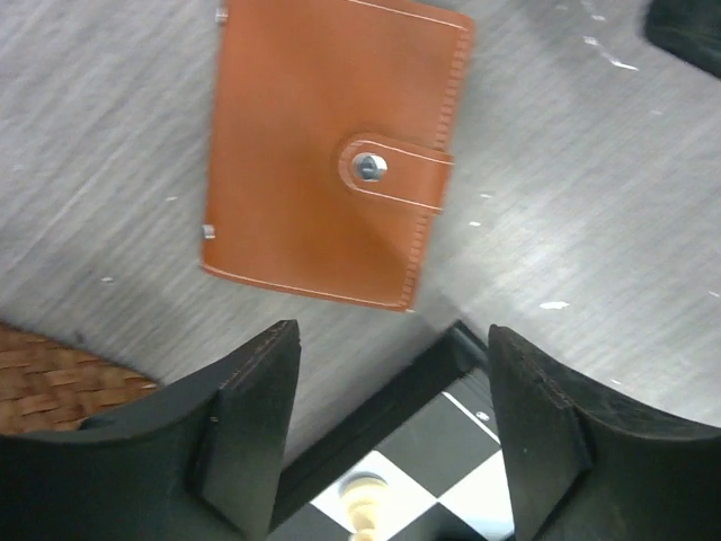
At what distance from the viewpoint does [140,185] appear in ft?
0.618

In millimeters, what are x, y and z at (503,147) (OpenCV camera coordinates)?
(53, -46, 178)

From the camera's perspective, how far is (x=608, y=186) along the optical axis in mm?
181

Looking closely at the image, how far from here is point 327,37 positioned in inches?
6.03

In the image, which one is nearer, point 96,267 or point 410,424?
point 410,424

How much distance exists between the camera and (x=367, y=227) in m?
0.173

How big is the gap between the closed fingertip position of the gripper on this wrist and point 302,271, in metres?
0.048

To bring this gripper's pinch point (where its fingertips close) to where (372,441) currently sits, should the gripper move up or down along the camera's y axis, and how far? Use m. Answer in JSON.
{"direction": "down", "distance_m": 0.048}

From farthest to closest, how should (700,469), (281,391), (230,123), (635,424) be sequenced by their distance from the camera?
(230,123) > (281,391) > (635,424) > (700,469)

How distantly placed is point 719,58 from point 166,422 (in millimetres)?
110

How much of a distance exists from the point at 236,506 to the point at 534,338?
5.86 inches

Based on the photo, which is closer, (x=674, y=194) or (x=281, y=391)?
(x=281, y=391)

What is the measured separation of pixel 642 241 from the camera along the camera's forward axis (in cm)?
18.8

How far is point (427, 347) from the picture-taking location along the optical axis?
0.685 feet

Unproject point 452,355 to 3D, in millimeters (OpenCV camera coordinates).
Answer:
(37, 34, 190)

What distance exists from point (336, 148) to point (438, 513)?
14.7 cm

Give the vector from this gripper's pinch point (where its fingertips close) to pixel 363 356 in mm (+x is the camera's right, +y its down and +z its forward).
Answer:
(-8, 19, 62)

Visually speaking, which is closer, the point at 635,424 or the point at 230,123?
the point at 635,424

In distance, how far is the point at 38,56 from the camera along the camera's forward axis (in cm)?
17.4

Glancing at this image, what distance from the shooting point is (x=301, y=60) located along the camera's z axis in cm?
15.6

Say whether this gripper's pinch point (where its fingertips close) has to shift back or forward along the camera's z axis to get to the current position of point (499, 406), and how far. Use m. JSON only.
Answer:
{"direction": "back", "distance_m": 0.019}

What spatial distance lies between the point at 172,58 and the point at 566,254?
0.163 m

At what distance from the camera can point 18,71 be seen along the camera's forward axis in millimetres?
176

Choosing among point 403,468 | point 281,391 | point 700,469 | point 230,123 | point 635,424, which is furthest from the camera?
point 403,468

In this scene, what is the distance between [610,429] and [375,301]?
12.3 cm

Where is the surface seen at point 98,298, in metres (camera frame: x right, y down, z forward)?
(-0.106, 0.011, 0.205)
